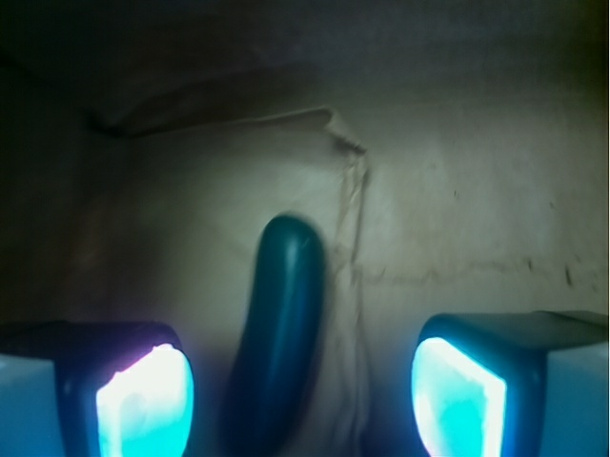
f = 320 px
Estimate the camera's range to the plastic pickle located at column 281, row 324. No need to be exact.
10 centimetres
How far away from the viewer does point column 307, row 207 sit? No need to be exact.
12 centimetres
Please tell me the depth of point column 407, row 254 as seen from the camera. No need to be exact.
11 centimetres
